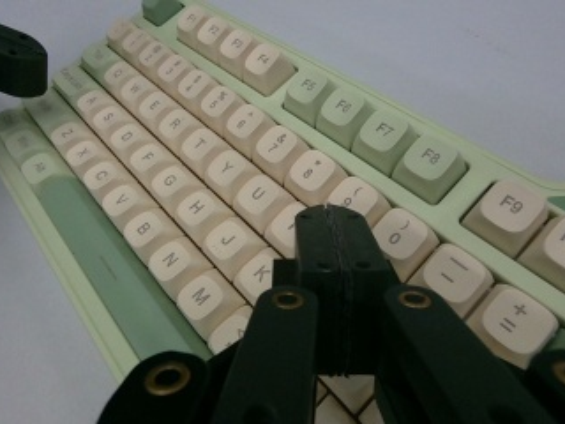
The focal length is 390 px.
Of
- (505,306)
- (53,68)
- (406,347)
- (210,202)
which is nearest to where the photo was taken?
(406,347)

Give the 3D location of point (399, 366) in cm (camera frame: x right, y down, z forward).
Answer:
(2.0, 2.6, 6.3)

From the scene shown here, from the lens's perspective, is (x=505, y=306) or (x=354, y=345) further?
(x=505, y=306)

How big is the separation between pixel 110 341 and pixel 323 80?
12.2 cm

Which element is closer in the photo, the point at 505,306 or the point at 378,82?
the point at 505,306

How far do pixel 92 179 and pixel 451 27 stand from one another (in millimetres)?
200

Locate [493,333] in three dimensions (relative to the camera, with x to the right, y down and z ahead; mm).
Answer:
(55, 31, 97)

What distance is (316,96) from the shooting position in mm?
148

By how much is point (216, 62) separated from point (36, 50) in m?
0.078

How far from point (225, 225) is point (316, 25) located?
159mm

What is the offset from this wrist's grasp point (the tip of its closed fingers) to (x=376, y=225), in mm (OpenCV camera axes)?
(18, -2, 7)

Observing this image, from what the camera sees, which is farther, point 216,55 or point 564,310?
point 216,55

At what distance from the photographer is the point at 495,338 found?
9.7 cm

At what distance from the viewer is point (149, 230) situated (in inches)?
5.66

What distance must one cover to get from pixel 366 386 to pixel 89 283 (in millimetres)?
107

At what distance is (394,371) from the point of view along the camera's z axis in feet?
0.217

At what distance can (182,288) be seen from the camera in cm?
12.9

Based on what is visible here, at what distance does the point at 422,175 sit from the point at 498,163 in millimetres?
28

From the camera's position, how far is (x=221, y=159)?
0.151m

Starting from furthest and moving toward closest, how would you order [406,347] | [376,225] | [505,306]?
[376,225] > [505,306] > [406,347]

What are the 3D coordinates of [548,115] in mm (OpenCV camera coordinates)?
(118, -43, 166)

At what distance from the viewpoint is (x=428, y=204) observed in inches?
4.95

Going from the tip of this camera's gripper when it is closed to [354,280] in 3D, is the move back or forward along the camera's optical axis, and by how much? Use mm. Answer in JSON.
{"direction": "back", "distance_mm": 36}

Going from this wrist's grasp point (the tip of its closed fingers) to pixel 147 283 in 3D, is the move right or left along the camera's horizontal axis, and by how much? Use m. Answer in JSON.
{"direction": "left", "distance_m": 0.059}

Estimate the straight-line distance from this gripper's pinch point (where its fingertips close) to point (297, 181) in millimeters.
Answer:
30

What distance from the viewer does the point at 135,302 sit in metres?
0.130

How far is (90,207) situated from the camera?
6.26 inches
